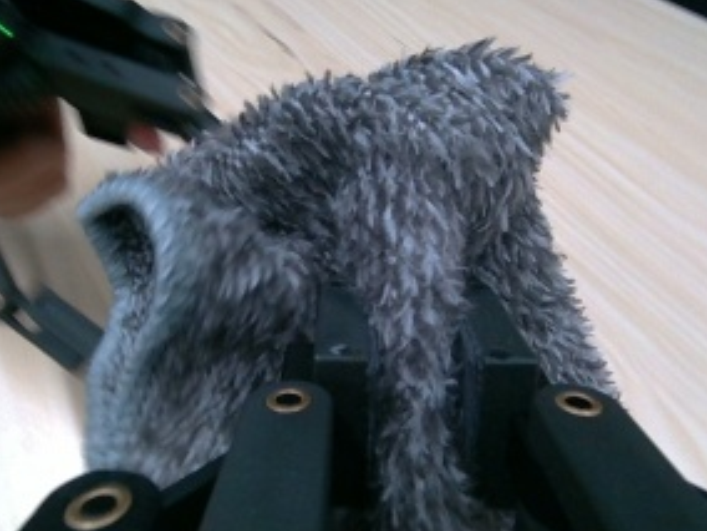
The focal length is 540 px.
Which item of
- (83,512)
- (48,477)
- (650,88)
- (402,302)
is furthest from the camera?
(650,88)

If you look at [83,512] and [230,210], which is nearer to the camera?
[83,512]

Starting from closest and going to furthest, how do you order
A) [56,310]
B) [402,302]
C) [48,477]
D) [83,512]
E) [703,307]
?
[83,512]
[402,302]
[56,310]
[48,477]
[703,307]

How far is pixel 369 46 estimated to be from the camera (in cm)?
40.6

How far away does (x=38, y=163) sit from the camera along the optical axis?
17.3 cm

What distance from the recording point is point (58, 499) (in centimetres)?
5.6

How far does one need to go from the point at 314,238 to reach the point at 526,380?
4.4 centimetres

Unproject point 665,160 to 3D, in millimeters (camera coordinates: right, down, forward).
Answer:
(190, -64, 330)

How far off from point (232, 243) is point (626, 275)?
23.5 cm

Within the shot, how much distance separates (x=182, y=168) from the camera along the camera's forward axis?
101mm

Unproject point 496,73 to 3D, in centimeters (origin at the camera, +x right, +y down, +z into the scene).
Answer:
(2.5, -3.3, 9.4)

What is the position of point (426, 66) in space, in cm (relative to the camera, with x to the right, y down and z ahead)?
(1.3, -3.5, 9.6)

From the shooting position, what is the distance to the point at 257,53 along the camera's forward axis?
1.285 ft

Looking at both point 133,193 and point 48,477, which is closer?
point 133,193

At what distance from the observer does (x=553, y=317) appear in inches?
4.05

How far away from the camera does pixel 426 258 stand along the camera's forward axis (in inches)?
3.31

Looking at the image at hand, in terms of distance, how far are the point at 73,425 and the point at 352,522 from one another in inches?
6.56

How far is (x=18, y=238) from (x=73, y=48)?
0.486 feet

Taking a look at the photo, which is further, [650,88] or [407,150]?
[650,88]

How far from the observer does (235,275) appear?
90mm

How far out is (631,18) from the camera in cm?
45.6

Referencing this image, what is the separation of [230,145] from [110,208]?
0.086 feet
